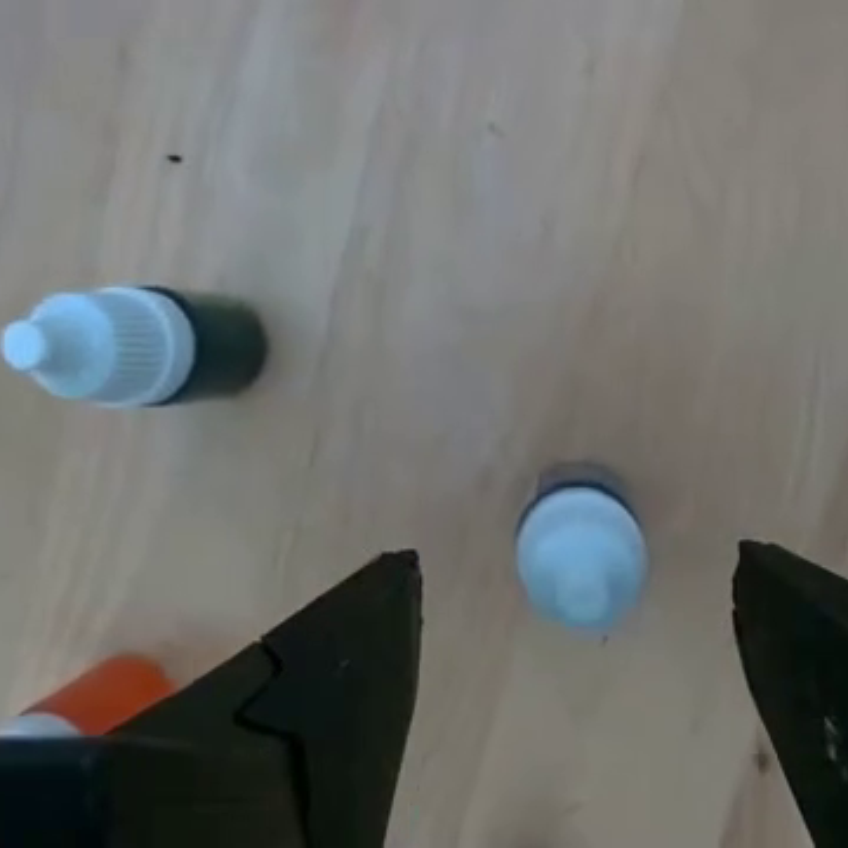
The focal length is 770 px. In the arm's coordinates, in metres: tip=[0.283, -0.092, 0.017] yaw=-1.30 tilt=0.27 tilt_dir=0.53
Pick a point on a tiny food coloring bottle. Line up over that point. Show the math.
Tiny food coloring bottle: pixel (580, 559)
Spot straight below the gripper: (571, 564)
Offset right in the image ≈ 0.001 m
Offset up in the image ≈ 0.004 m
Image right, in the arm's axes = (cos(yaw), sin(yaw)) = (cos(-1.30), sin(-1.30)) = (0.267, -0.964)
Image up, in the arm's axes = (-sin(yaw), cos(yaw)) = (0.964, 0.267)
Move = offset right × image right + offset up × image up = 0.001 × (0.267, -0.964) + 0.004 × (0.964, 0.267) = (0.004, 0.000) m
New position = tip + move = (0.283, -0.092) + (0.004, 0.000) = (0.287, -0.092) m
Distance to move = √(0.004² + 0.000²) = 0.004 m
Already lined up (within 0.02 m)? 0.004 < 0.02, so yes
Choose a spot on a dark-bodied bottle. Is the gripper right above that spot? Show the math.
Dark-bodied bottle: pixel (128, 347)
Spot straight below the gripper: (571, 564)
Offset right in the image ≈ -0.061 m
Offset up in the image ≈ 0.031 m
Image right, in the arm's axes = (cos(yaw), sin(yaw)) = (cos(-1.30), sin(-1.30)) = (0.267, -0.964)
Image up, in the arm's axes = (-sin(yaw), cos(yaw)) = (0.964, 0.267)
Move = offset right × image right + offset up × image up = -0.061 × (0.267, -0.964) + 0.031 × (0.964, 0.267) = (0.014, 0.067) m
New position = tip + move = (0.283, -0.092) + (0.014, 0.067) = (0.297, -0.025) m
Distance to move = √(0.014² + 0.067²) = 0.068 m
Lined up (within 0.02 m)? 0.068 ≥ 0.02, so no
